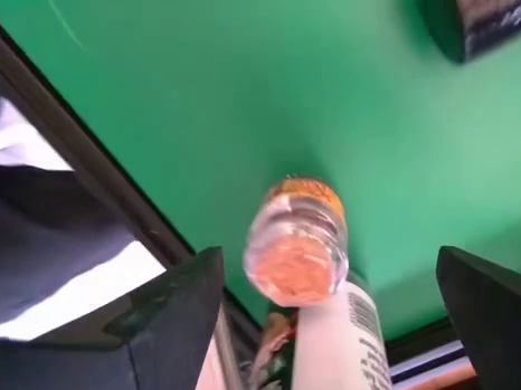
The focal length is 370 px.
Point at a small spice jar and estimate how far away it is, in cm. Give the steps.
Pixel: (297, 240)
Edge pixels: (248, 242), (347, 242)
Size in the image = 347 − 248 = 99 px
Actual size ≈ 3.9 cm
Depth = focal length × actual size ÷ size in the image = 370 × 3.9 ÷ 99 = 14.6 cm
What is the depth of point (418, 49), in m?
0.152
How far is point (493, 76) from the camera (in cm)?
15.4
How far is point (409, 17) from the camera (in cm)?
14.7
